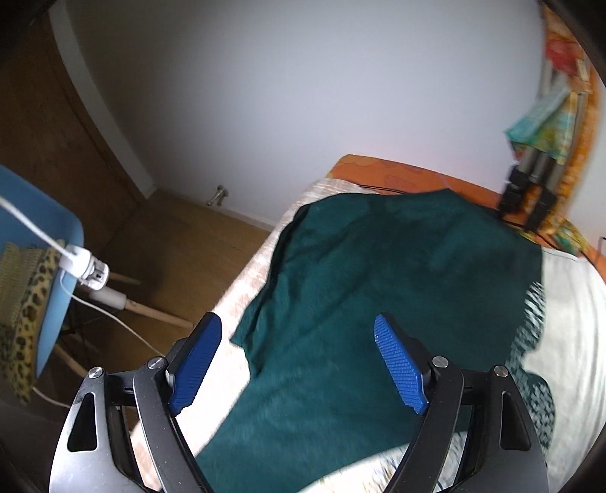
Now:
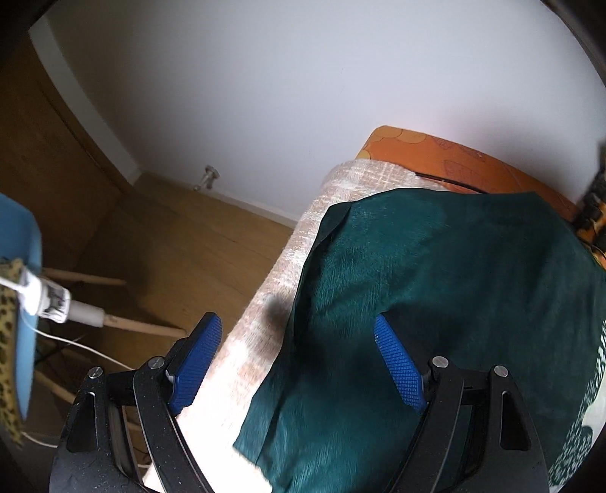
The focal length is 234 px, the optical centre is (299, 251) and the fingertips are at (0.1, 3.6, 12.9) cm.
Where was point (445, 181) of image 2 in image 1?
[381, 189]
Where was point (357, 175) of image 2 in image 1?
[319, 188]
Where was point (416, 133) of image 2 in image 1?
[370, 158]
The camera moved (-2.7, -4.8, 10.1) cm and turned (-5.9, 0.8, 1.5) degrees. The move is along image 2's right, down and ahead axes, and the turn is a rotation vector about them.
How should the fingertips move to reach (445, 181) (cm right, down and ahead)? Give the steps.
In image 1: (381, 189)
Lens distortion: too large to triangulate
Estimated depth: about 16.1 cm
Right of the camera: about 12.2 cm
Down from the camera: about -5.9 cm
Offset = (right, down, depth) - fingertips = (12.2, -5.9, 16.1) - (0.1, 3.6, 12.9) = (12.1, -9.5, 3.2) cm
Between the fingers? no
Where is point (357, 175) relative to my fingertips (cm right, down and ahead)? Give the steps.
In image 1: (319, 188)
Lens distortion: small
Corrected for the turn = (319, 188) rotated by (5.9, -0.8, -1.5) degrees = (314, 161)
Shift in x = 314 - 357 = -43 px
Pixels from centre = 314 - 299 = 15 px
Depth = (focal length * move right - pixels from centre * move ahead) / shift = (234 * (-2.7) - 15 * 10.1) / (-43) = (-631.8 - 151.5) / (-43) = -783.3 / (-43) = 18.2 cm
Right of the camera: about 4.8 cm
Down from the camera: about -6.3 cm
Offset = (right, down, depth) - fingertips = (4.8, -6.3, 18.2) - (0.1, 3.6, 12.9) = (4.7, -9.9, 5.3) cm
Between the fingers? no
